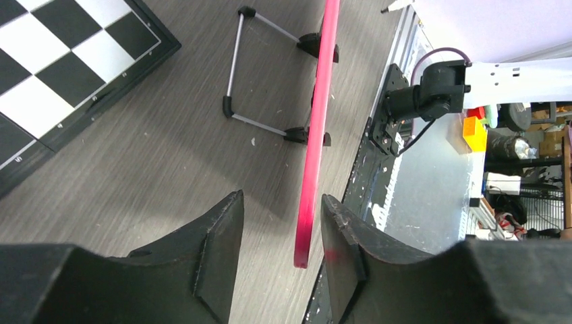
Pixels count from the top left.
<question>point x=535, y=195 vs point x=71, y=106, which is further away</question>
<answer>Point x=535, y=195</answer>
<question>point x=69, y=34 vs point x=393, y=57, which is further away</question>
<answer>Point x=393, y=57</answer>
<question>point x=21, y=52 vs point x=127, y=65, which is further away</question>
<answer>Point x=127, y=65</answer>
